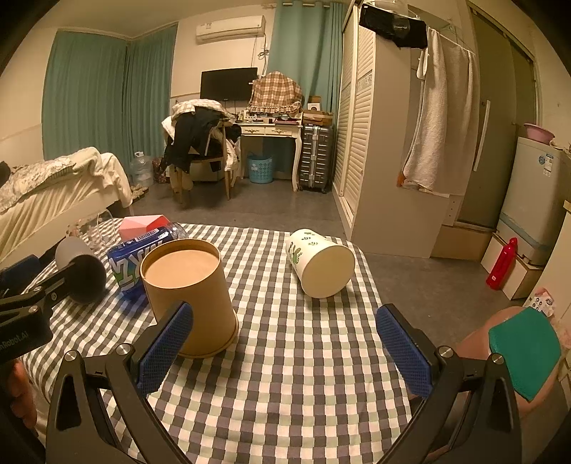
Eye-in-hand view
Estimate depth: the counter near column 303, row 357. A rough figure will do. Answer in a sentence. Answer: It's about 0.19 m away.
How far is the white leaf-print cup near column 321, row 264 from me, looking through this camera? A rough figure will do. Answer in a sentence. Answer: Its depth is about 0.25 m.
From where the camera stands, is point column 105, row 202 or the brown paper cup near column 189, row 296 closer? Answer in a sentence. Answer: The nearer one is the brown paper cup near column 189, row 296.
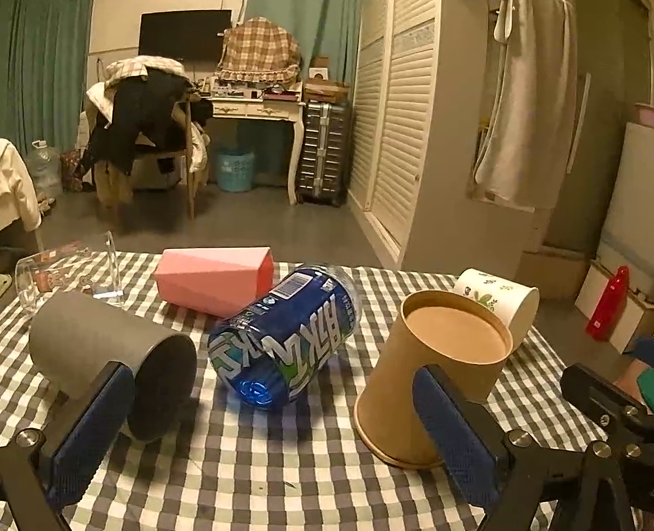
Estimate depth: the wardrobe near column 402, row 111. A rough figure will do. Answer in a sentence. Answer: It's about 1.55 m away.
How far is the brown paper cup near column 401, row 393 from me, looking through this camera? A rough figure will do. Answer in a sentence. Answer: Its depth is about 0.18 m.
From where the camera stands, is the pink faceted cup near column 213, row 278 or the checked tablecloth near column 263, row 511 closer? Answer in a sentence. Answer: The nearer one is the checked tablecloth.
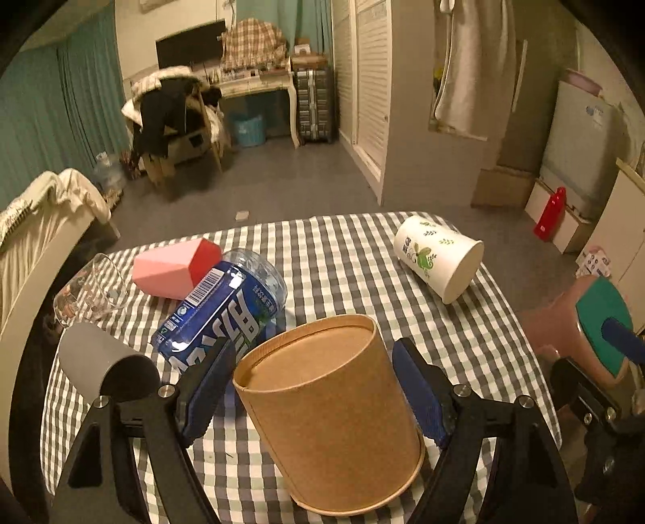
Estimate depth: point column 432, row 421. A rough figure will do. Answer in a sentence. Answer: It's about 0.06 m away.
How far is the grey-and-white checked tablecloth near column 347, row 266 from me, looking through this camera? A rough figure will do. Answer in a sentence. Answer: Its depth is about 0.28 m.
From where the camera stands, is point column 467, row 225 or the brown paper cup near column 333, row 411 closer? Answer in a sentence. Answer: The nearer one is the brown paper cup near column 333, row 411.
